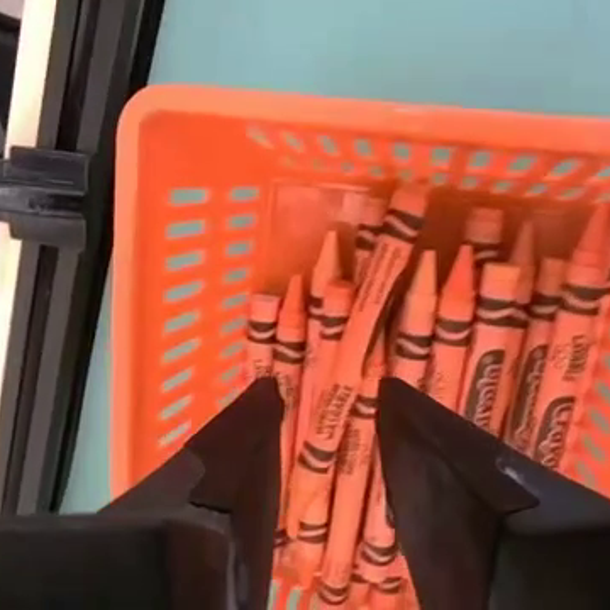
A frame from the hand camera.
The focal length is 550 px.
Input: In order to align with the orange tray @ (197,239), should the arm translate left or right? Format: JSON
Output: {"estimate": "left"}
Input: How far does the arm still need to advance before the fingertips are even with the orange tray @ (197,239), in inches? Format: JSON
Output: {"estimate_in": 1.1}
